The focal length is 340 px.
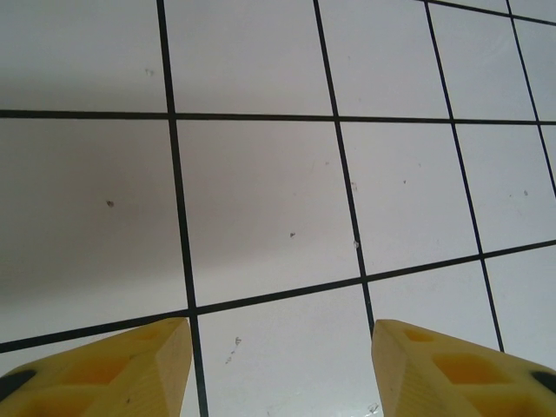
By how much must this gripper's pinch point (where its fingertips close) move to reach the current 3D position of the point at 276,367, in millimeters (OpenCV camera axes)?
(-1, 46, 81)

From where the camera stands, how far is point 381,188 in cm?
21.8

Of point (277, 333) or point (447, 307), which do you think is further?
point (447, 307)

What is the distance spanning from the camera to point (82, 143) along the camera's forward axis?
6.31 inches

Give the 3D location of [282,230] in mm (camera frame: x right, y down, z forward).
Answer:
(4, 11, 189)

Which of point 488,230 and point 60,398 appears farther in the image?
point 488,230

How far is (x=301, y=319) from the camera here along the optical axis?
184 mm

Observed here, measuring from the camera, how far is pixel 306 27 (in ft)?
0.719

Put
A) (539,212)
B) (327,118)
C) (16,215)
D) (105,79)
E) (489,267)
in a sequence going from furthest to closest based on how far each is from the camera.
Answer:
(539,212) → (489,267) → (327,118) → (105,79) → (16,215)

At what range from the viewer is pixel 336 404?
0.600 ft

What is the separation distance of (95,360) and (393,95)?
23.1cm

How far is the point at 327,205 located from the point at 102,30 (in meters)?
0.151

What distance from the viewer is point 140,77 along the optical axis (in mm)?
176

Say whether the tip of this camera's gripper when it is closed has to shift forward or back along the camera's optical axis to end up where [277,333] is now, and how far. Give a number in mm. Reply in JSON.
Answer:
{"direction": "forward", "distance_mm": 85}

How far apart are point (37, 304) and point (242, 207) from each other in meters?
0.101

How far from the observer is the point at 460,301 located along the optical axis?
22.5cm

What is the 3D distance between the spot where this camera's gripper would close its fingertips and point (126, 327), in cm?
9.4

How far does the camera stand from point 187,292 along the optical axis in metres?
0.166

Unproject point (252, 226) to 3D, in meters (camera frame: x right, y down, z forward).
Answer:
(-0.013, 0.008, 0.183)

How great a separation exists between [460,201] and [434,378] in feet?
0.685

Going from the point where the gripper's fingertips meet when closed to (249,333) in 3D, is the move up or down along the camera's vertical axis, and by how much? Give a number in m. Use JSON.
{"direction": "down", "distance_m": 0.028}

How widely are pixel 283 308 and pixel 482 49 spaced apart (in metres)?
0.266

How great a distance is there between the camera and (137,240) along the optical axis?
16.2 centimetres

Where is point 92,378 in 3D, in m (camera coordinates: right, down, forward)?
(-0.038, 0.035, 0.071)

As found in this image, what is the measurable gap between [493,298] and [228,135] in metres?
0.210

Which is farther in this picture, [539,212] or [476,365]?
[539,212]

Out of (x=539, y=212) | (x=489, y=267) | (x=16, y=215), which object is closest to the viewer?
(x=16, y=215)
